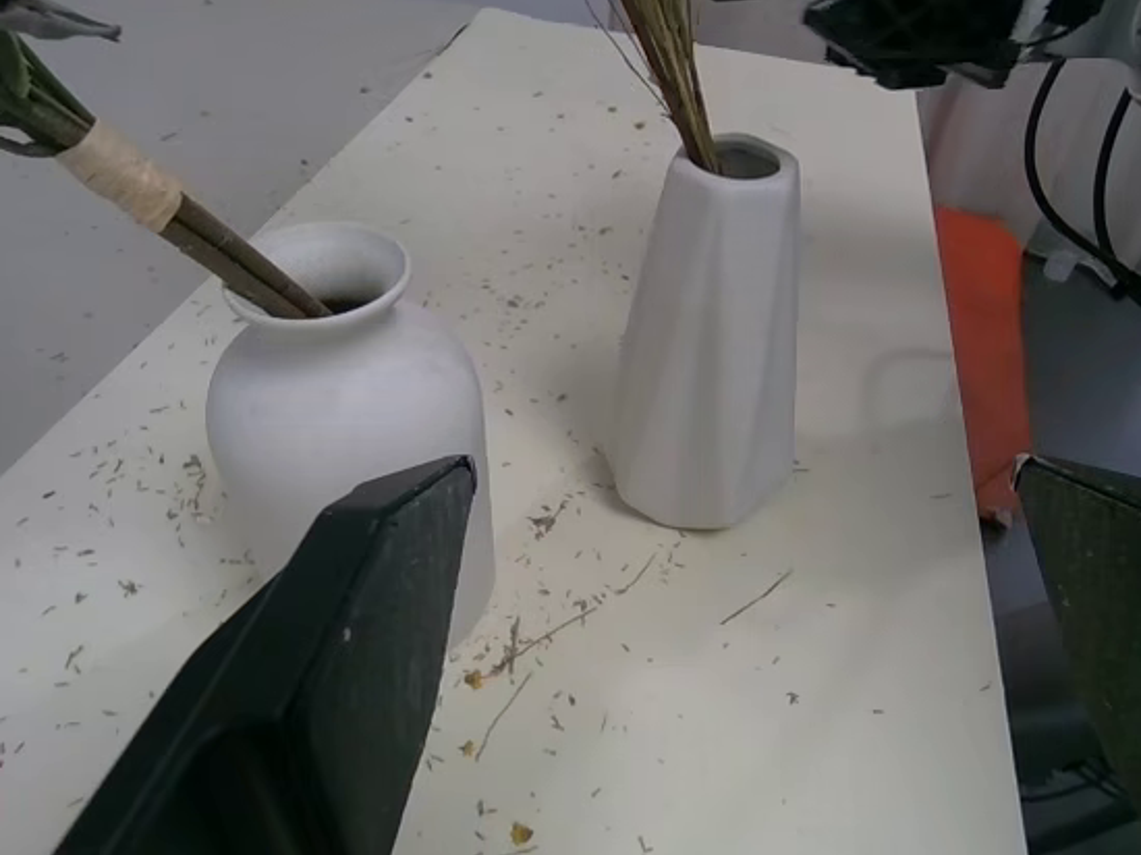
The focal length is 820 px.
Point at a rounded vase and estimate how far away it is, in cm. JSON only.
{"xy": [343, 414], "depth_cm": 20.6}
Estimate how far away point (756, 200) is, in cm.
25.2
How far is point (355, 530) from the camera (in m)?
0.076
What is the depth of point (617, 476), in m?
0.326
